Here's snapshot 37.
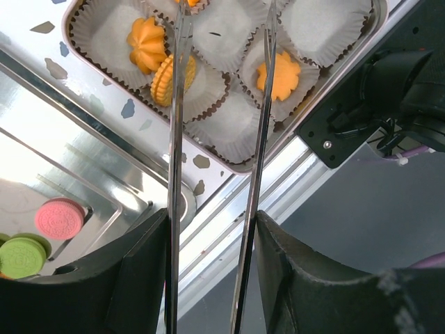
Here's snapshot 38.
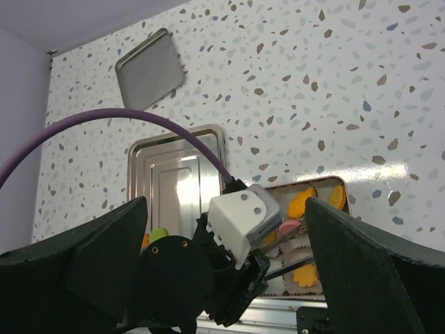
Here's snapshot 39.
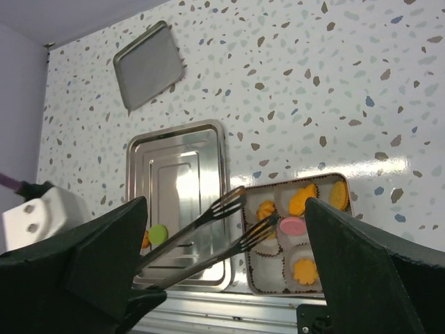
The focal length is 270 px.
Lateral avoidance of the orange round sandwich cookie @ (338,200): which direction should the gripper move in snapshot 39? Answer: left
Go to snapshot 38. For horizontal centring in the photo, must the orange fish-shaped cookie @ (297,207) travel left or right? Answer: left
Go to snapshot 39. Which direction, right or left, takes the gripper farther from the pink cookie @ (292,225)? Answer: left
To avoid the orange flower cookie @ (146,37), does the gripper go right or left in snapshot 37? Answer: right
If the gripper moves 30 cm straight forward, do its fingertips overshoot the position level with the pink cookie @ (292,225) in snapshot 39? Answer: yes
